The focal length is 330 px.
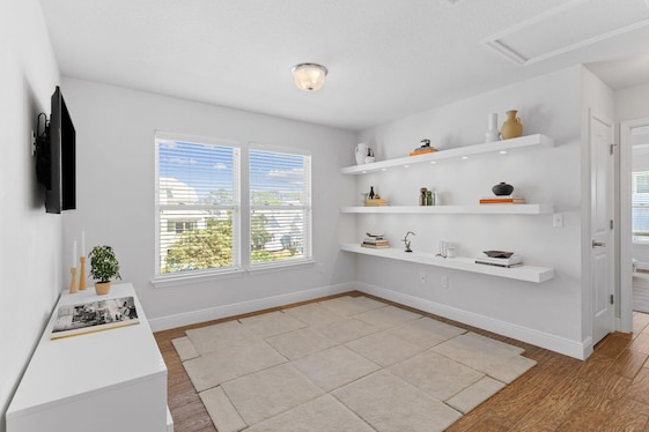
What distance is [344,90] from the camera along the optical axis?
3.46m

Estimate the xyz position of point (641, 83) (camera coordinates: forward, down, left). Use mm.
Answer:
(3116, -1300, -3116)

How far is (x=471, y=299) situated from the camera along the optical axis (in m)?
3.63

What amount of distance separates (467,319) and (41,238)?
378 cm

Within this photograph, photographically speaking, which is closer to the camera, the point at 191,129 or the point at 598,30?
the point at 598,30

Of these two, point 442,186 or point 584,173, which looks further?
point 442,186

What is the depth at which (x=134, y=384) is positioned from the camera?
1360 millimetres

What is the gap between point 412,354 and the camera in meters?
2.92

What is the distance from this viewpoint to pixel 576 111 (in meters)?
2.78

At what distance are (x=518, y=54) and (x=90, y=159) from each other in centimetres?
395

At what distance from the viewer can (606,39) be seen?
2332 millimetres

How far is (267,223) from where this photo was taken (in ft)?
14.5

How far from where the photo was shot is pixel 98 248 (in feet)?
9.02

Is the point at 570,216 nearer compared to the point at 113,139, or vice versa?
the point at 570,216

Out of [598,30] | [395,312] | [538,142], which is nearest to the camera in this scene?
[598,30]

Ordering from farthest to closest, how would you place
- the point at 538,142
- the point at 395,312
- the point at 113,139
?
the point at 395,312 → the point at 113,139 → the point at 538,142

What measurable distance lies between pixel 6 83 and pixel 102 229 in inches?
93.6

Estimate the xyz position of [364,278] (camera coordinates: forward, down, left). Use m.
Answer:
(5.09, 0.97, -0.64)

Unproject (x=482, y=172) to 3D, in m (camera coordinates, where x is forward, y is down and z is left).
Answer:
(3.51, -0.47, -1.72)

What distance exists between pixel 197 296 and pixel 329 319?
154 cm

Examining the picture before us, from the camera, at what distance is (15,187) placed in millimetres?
1366

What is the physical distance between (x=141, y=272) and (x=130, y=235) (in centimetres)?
40

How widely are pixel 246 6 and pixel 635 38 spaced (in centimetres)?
274
